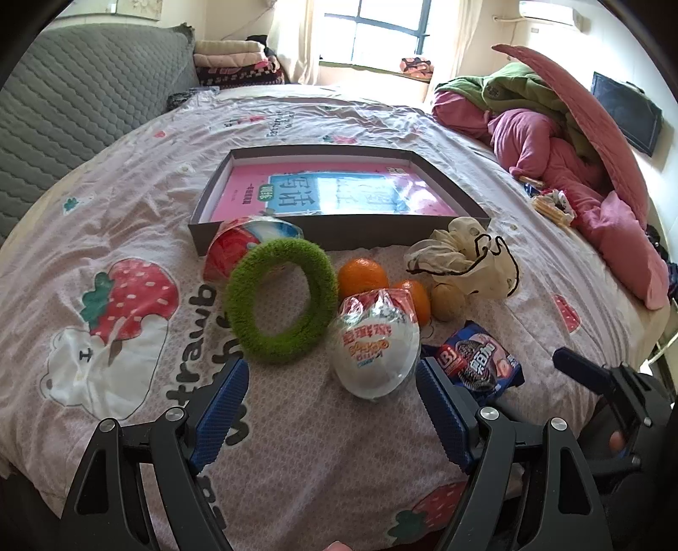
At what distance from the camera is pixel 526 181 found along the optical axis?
50.1 cm

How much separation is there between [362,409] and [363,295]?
0.07 m

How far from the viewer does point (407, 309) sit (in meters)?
0.14

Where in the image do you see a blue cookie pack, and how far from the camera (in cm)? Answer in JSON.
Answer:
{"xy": [478, 364], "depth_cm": 14.1}

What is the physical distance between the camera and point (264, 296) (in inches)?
7.49

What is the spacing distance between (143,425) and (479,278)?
204 mm

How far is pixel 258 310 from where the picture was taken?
182 mm

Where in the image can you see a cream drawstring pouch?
(466, 254)

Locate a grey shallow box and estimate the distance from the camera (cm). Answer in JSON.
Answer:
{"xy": [339, 230], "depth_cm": 21.9}

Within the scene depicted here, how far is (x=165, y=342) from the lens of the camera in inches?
5.92

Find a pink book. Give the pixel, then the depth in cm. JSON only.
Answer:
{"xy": [339, 191], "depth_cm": 30.3}

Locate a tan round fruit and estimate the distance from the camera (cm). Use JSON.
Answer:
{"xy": [447, 301], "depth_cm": 18.2}

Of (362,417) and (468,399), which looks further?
(362,417)

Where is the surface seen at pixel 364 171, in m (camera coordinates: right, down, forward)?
(0.044, -0.180, 0.363)

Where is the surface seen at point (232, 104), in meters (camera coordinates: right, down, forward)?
(-0.356, -0.645, 0.683)

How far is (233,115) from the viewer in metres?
0.57

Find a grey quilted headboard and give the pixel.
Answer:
(76, 106)

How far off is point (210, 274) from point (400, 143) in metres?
0.53

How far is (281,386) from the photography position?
14.7 centimetres

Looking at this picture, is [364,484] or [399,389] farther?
[399,389]

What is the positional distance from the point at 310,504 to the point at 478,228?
0.741 feet

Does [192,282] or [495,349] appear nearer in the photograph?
[495,349]

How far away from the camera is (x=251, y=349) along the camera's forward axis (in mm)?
145
